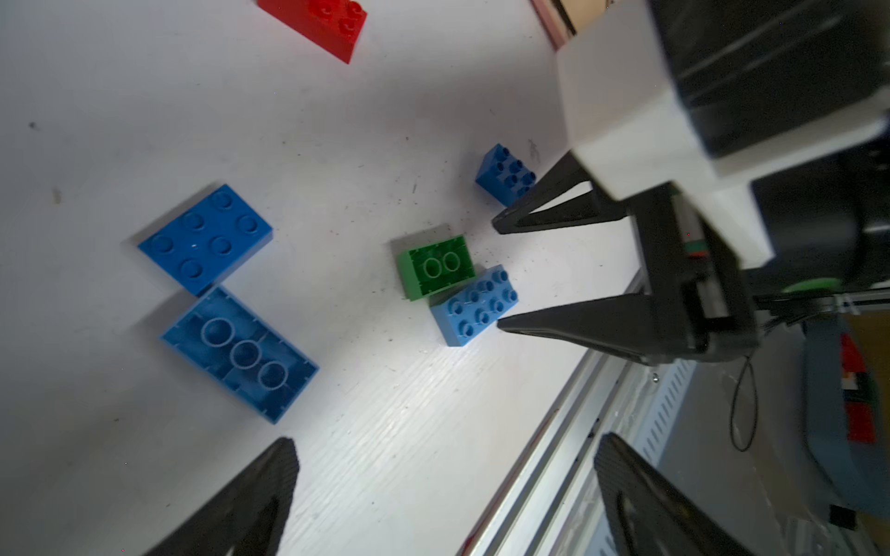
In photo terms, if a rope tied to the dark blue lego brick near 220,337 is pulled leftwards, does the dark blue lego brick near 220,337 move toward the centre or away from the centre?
away from the centre
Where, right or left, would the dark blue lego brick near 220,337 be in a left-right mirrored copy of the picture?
right
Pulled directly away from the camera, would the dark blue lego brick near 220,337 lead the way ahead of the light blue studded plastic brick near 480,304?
no
